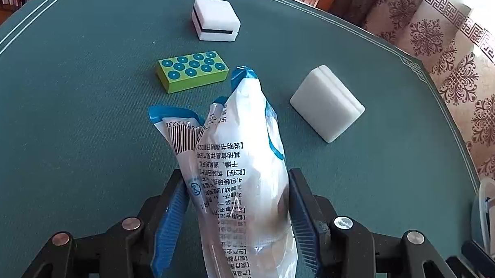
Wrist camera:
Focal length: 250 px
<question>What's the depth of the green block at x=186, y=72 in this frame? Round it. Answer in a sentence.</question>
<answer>The z-distance from the camera to the green block at x=186, y=72 is 21 cm.</answer>
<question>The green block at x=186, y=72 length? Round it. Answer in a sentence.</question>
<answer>A ruler laid along the green block at x=186, y=72 would read about 6 cm.</answer>
